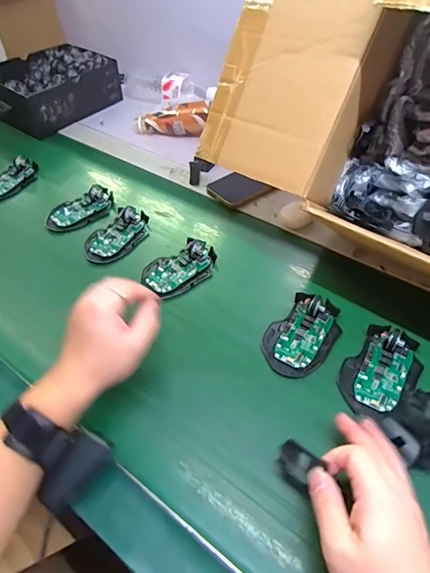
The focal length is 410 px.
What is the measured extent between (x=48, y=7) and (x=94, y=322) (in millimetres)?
894

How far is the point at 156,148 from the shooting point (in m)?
0.817

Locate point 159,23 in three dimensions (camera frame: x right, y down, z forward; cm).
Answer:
(-15.7, -73.8, 114.2)

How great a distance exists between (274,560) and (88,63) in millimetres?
942

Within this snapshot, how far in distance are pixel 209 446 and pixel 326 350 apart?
174 mm

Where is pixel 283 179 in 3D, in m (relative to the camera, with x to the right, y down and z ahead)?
(0.078, -0.124, 0.477)

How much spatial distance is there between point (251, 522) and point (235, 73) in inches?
19.53

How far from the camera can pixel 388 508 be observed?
30.5cm

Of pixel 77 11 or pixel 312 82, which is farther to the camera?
pixel 77 11

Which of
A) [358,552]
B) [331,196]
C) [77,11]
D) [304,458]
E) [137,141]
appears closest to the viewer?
[358,552]

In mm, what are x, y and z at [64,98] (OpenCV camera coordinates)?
(-302, -378, 813)

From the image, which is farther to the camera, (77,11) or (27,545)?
(77,11)

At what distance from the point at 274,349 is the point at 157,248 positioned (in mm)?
243

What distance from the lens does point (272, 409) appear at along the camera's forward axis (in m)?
0.458

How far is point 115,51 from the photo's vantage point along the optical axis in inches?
45.60

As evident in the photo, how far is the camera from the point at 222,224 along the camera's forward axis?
0.647 meters

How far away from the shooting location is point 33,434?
1.197 ft

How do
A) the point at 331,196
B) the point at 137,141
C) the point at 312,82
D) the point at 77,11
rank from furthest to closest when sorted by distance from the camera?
the point at 77,11 > the point at 137,141 > the point at 331,196 > the point at 312,82

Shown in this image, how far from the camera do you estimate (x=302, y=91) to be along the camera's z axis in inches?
17.81

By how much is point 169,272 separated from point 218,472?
0.268 m

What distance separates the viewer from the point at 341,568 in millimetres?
291

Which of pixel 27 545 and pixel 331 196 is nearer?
pixel 27 545

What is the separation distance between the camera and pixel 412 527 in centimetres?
30.2
